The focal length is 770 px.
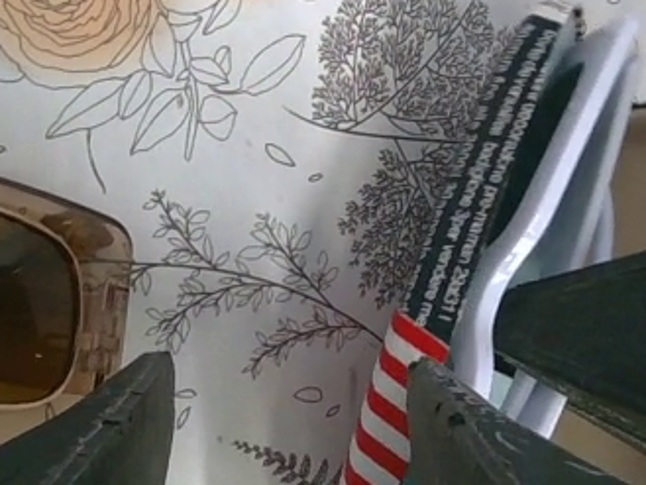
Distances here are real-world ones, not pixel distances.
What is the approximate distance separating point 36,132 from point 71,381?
1.95 inches

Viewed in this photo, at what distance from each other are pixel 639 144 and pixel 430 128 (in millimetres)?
54

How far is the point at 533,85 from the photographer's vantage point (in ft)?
0.56

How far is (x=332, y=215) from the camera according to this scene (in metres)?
0.19

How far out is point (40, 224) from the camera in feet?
0.43

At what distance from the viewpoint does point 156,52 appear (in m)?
0.16

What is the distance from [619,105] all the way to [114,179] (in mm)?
112

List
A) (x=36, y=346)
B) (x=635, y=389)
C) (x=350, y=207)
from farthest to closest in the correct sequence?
(x=350, y=207)
(x=635, y=389)
(x=36, y=346)

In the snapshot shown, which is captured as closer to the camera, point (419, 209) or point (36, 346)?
point (36, 346)

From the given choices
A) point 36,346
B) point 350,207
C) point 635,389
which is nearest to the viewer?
point 36,346

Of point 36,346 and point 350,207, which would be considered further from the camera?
point 350,207

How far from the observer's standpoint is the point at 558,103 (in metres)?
0.17

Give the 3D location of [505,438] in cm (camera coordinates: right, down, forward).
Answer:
(2.4, 2.6, 10.0)

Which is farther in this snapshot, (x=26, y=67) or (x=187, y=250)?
(x=187, y=250)

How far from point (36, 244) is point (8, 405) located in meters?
0.03

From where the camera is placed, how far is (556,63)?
172mm

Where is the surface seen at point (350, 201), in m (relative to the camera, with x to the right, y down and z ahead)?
(0.007, -0.010, 0.191)

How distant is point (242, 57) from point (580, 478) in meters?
0.12

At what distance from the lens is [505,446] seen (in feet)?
0.32

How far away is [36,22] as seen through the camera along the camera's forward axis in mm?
145

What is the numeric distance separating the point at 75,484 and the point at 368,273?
0.12 m

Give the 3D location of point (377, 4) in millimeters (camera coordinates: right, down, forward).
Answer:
(13, -58, 191)

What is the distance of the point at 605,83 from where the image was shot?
168mm
